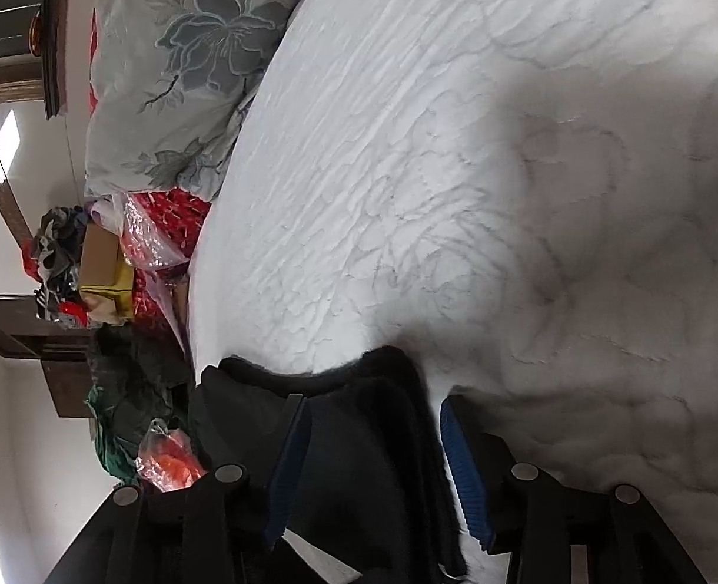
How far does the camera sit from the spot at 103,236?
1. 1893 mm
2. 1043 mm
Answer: 2
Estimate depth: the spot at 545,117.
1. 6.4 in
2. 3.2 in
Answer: 2
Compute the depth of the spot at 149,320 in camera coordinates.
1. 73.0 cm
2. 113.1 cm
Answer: 2
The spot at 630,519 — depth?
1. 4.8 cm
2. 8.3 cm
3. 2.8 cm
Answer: 1
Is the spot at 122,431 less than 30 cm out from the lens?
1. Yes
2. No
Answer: 2
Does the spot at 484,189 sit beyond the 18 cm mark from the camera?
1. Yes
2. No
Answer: 2
